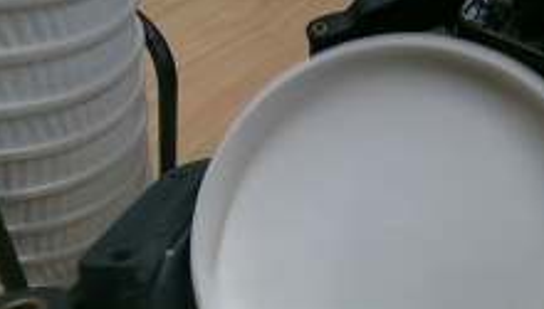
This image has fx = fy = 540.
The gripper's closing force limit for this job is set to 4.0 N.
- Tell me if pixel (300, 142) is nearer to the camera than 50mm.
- No.
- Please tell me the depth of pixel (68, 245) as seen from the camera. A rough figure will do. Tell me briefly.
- Roughly 186mm from the viewpoint.
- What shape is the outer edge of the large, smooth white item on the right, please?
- Round, with a curved rim
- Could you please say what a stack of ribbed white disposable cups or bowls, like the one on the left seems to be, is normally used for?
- They are normally used for serving drinks or food.
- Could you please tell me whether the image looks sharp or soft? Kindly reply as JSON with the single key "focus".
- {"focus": "soft"}
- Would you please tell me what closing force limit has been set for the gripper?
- The gripper's closing force limit is set to 4.0 N.
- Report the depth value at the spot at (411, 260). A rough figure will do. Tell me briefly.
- Somewhere near 75mm.
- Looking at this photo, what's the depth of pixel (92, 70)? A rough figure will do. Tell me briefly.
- 157mm or so.
